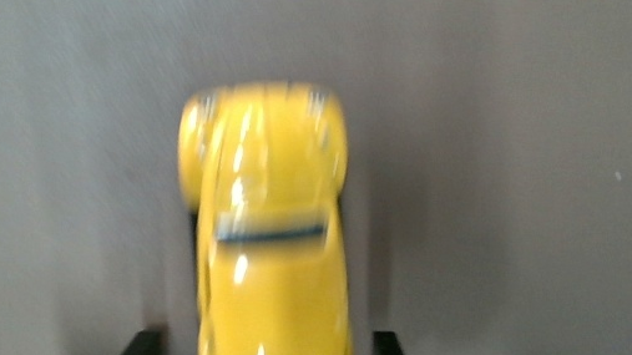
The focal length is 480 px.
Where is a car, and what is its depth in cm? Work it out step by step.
Location: (263, 146)
Endpoints: (197, 270), (345, 267)
Apparent size = sqrt((345 - 197)**2 + (270 - 267)**2) = 148 px
True size ~ 4.1 cm
Distance from the camera = focal length * true size / apparent size = 480 * 4.1 / 148 = 13.3 cm
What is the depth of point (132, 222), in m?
0.150
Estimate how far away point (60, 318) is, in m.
0.151
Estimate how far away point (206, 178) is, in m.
0.129
